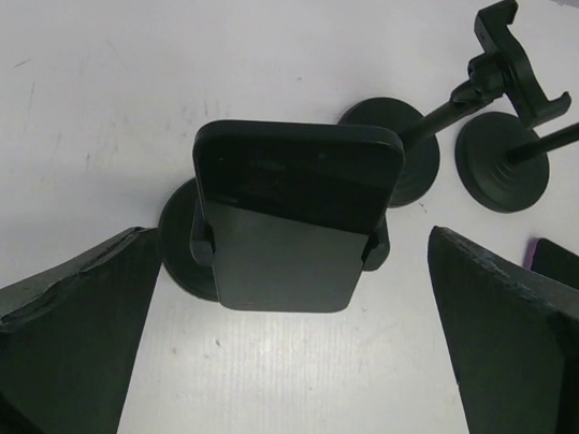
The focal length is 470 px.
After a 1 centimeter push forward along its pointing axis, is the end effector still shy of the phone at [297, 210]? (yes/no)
yes

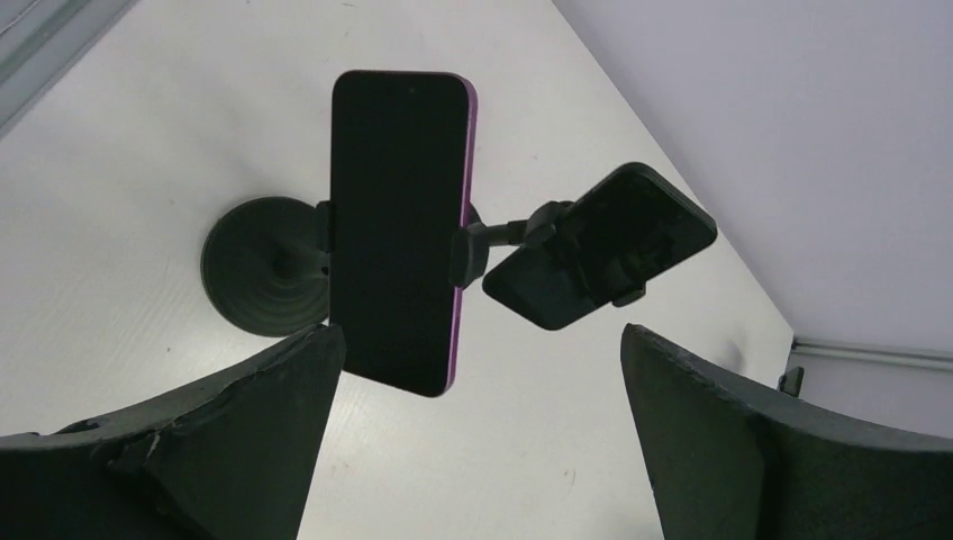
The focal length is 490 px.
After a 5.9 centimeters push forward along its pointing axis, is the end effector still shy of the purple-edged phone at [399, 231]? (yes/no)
yes

